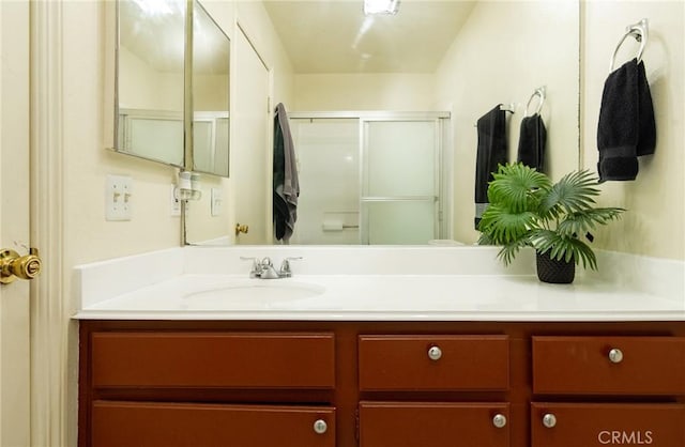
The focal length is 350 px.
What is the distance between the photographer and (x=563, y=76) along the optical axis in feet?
4.24

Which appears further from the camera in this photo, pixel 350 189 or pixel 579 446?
pixel 350 189

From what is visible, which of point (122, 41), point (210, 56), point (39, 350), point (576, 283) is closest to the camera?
point (39, 350)

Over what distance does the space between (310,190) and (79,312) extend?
31.1 inches

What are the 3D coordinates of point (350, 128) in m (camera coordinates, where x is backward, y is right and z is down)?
(-1.33, 0.03, -0.36)

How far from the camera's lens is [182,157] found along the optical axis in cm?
124

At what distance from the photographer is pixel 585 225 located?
3.41 feet

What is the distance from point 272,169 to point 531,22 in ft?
3.82

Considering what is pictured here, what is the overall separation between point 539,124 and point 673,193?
525 mm

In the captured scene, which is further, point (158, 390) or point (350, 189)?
point (350, 189)

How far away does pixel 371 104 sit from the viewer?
1.33m

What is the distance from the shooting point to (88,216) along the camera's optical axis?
85cm

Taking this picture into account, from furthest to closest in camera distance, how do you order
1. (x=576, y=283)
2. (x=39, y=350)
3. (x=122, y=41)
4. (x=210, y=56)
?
(x=210, y=56)
(x=576, y=283)
(x=122, y=41)
(x=39, y=350)

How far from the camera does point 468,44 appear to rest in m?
1.35

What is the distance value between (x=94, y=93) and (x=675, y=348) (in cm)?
149

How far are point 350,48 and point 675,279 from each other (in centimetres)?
124

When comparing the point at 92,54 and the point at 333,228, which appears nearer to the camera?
the point at 92,54

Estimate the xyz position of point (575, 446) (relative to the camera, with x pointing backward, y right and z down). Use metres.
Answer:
(-0.78, 0.52, 0.49)

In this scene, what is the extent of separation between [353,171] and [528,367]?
84 cm

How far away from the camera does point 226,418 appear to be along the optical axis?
0.79 m

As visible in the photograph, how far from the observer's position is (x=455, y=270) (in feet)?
4.22

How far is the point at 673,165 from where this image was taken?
0.92 meters

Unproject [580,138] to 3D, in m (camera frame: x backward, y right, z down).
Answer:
(-1.26, 0.85, -0.30)
